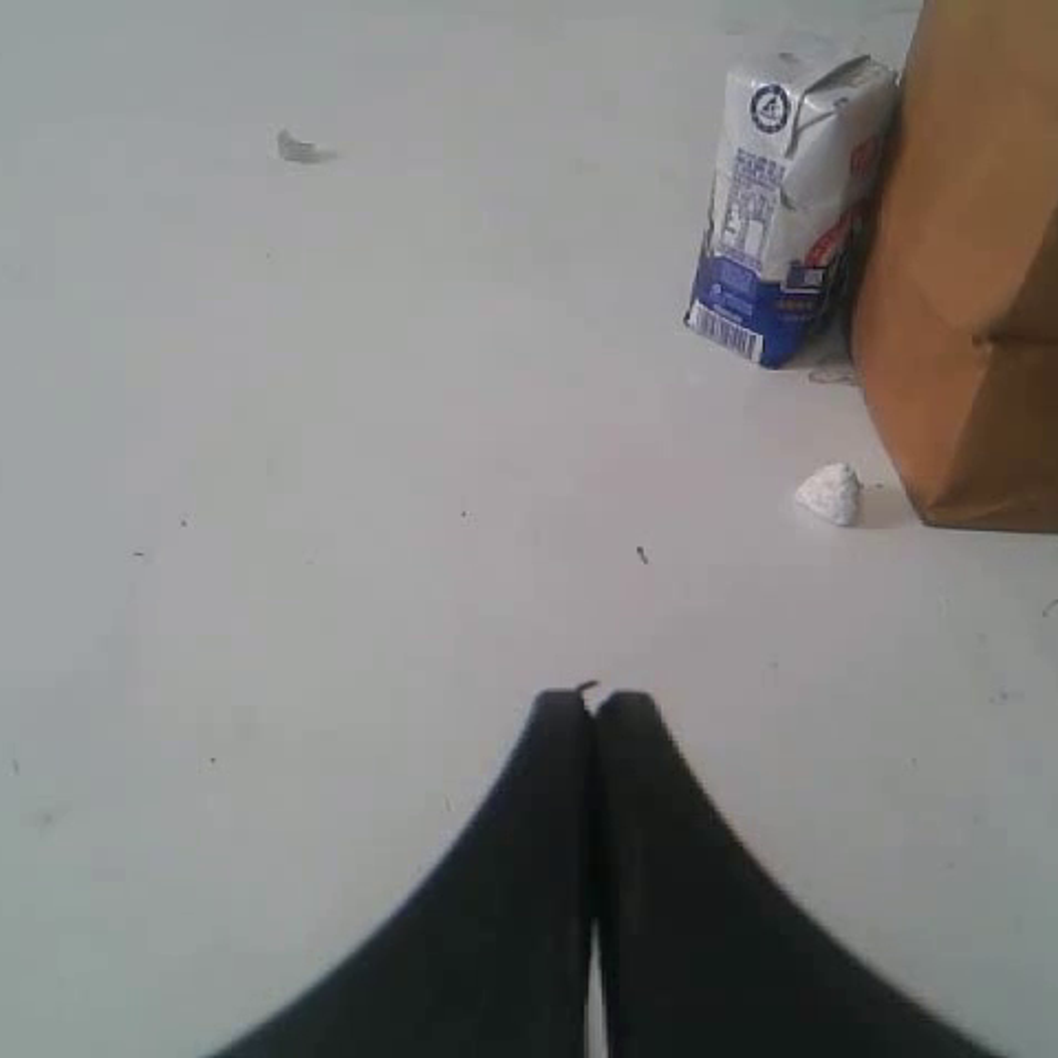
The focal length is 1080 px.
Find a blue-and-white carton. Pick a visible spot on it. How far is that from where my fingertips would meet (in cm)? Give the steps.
Where the fingertips would meet: pixel (597, 770), depth ≈ 12.0 cm
Blue-and-white carton: pixel (794, 210), depth ≈ 36.1 cm
Ahead = object depth - fingertip depth = 36.1 - 12.0 = 24.1 cm
Right of the fingertips ≈ 6.9 cm
Down from the fingertips ≈ -12.2 cm
Distance = √(ahead² + right² + down²) = √(24.1² + 6.9² + (-12.2)²) = 27.9 cm
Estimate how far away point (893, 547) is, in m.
0.337
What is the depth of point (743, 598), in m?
0.316
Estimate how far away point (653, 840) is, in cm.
8.5
